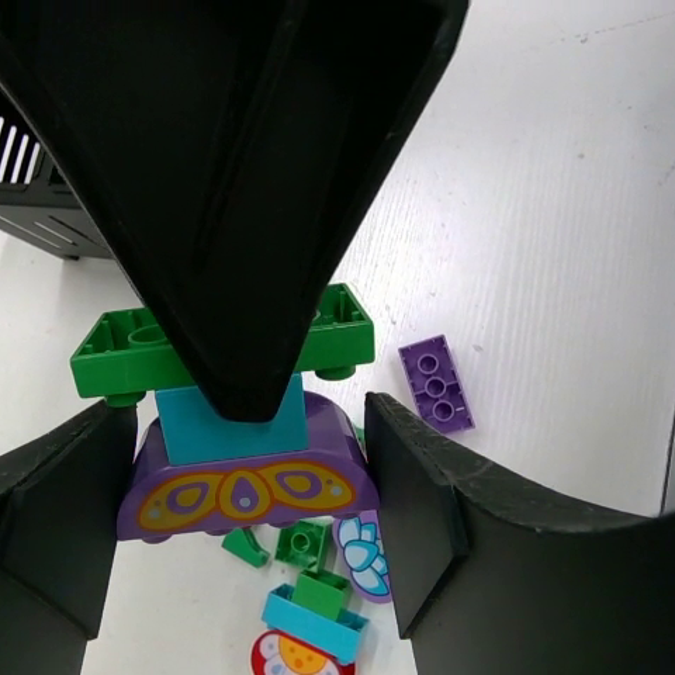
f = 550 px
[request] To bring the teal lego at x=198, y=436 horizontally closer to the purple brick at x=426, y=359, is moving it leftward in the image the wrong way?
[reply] Yes.
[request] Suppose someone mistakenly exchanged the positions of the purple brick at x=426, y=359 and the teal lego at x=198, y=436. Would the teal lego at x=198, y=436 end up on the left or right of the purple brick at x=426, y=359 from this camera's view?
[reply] Right.
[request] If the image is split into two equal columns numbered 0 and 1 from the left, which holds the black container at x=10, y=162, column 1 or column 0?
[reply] Column 0.
